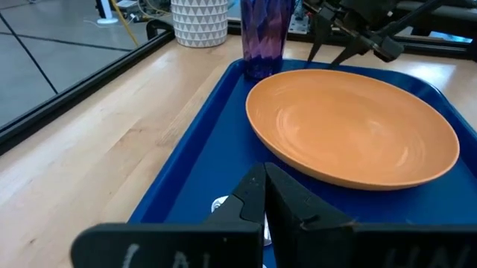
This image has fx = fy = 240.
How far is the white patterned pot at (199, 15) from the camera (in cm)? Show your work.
Physical size ~ 12.5 cm
Edges: (174, 23), (226, 23)
Apparent size = 226 - 174 = 52 px
Distance from the camera = focal length * physical size / apparent size = 240 * 12.5 / 52 = 57.7 cm
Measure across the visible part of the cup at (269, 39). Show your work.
Physical size ~ 7.3 cm
Edges: (242, 39), (285, 39)
Apparent size = 285 - 242 = 43 px
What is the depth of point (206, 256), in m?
0.04
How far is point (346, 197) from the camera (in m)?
0.26
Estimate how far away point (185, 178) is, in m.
0.27
